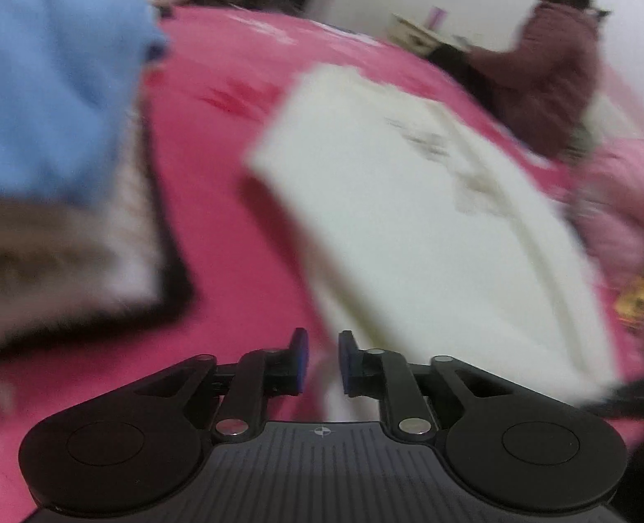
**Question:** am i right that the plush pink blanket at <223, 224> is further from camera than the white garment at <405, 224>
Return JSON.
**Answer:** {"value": false}

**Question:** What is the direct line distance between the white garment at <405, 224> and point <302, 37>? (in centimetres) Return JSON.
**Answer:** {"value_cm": 51.5}

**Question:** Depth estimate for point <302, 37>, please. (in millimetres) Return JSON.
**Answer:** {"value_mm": 518}

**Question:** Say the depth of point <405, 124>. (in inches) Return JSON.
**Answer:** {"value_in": 14.9}

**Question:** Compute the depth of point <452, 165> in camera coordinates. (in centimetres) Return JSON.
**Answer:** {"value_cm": 35.9}

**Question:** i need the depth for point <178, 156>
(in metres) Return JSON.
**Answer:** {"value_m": 0.229}

